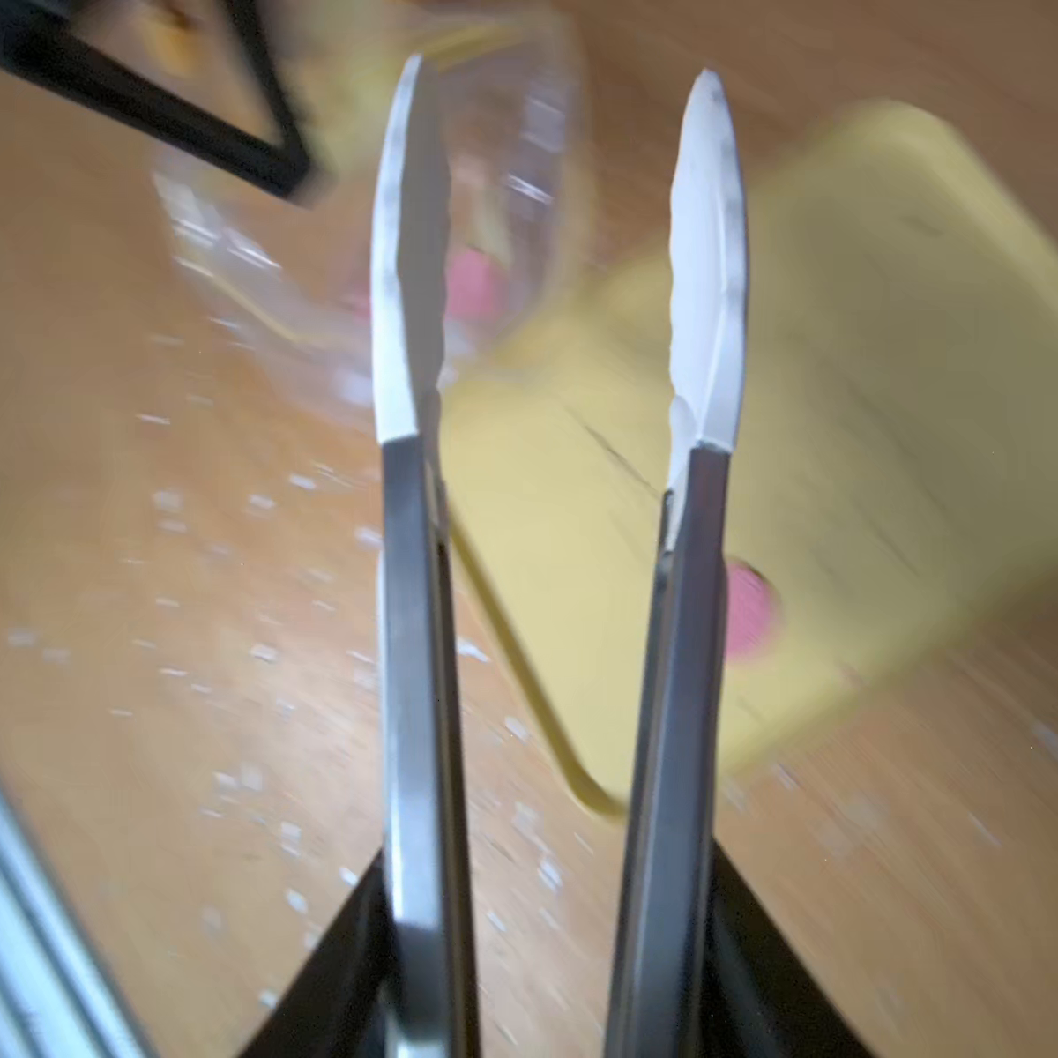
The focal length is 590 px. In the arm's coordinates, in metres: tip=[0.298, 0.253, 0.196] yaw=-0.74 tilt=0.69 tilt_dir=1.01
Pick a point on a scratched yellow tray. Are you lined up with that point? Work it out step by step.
Scratched yellow tray: pixel (966, 428)
Going straight down, the gripper lands at: (537, 861)
Error right in the picture ~ 0.170 m
Error up in the picture ~ 0.128 m
Picture right, in the arm's axes = (cos(yaw), sin(yaw)) = (cos(-0.74), sin(-0.74)) = (0.738, -0.674)
Picture up, in the arm's axes = (-sin(yaw), cos(yaw)) = (0.674, 0.738)
Move = error right * picture right + error up * picture up = 0.170 * (0.738, -0.674) + 0.128 * (0.674, 0.738) = (0.212, -0.020) m
Target = tip + move = (0.298, 0.253) + (0.212, -0.020) = (0.510, 0.233) m
Length of the move = sqrt(0.212**2 + (-0.020)**2) = 0.213 m
Lined up (within 0.02 m)? 0.213 >= 0.02, so no
